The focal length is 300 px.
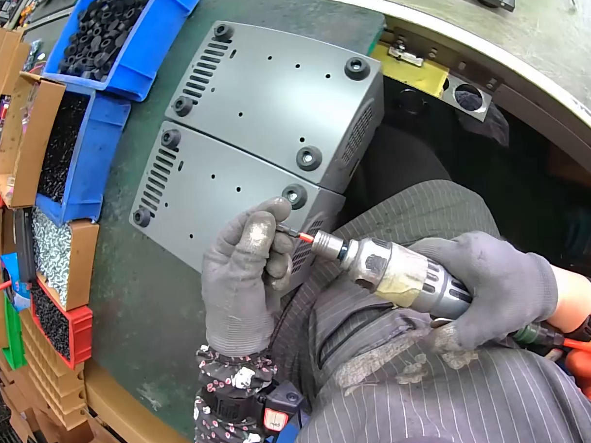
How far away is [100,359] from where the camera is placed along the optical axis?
45.8 cm

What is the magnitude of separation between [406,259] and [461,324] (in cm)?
6.1

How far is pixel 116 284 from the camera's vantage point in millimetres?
417

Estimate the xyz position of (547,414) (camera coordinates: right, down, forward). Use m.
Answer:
(0.180, 0.130, 0.120)

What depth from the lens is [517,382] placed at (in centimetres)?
15.7

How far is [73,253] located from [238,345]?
355 millimetres

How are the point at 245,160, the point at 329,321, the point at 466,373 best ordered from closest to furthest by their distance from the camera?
1. the point at 466,373
2. the point at 245,160
3. the point at 329,321

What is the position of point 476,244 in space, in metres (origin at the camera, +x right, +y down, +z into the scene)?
(0.133, 0.014, 0.191)

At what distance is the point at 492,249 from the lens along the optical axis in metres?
0.187

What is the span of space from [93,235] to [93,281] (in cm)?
9.3

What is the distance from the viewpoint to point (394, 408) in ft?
0.579

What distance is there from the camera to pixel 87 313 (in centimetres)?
43.7

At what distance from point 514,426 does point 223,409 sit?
0.257 meters

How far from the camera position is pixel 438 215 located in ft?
1.335

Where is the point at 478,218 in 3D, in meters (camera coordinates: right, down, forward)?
(0.292, -0.012, 0.415)

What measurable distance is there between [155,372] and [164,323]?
110mm

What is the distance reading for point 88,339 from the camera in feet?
1.480

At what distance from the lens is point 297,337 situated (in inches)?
17.83

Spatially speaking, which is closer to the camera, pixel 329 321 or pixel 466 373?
pixel 466 373

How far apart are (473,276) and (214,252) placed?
20.1cm

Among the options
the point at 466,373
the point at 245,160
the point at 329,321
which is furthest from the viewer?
the point at 329,321
